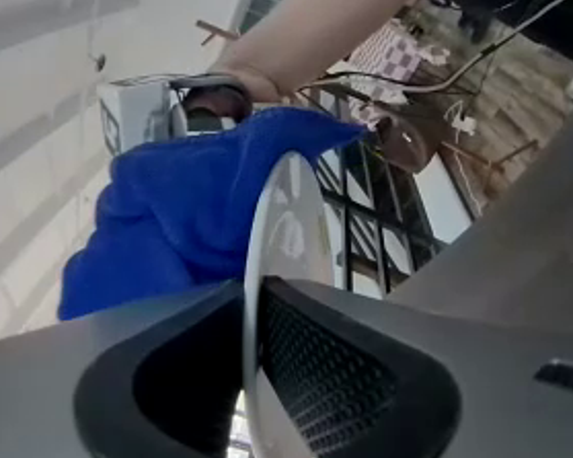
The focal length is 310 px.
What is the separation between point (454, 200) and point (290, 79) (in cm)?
197.0

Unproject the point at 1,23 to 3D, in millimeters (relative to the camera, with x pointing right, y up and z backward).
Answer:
(-2386, 1516, -1548)

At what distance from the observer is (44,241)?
3902 millimetres

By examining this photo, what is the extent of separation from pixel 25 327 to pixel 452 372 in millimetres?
6089

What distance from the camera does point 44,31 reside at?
193.8 cm

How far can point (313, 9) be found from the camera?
0.236 meters

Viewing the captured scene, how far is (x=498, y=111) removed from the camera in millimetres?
1623

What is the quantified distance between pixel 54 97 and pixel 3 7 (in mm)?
1477

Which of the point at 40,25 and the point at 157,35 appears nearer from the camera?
the point at 40,25

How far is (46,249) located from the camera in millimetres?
4034

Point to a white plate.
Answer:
(292, 218)

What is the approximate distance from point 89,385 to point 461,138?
222.9 cm

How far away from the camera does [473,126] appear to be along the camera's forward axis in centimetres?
176.5

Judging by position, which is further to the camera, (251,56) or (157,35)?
(157,35)

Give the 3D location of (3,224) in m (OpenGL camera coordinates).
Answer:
(-3.350, -0.193, -2.959)

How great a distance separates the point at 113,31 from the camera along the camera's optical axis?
10.257ft

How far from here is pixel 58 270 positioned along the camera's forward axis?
178.91 inches

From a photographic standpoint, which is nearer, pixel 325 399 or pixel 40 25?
pixel 325 399

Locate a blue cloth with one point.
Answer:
[179, 212]
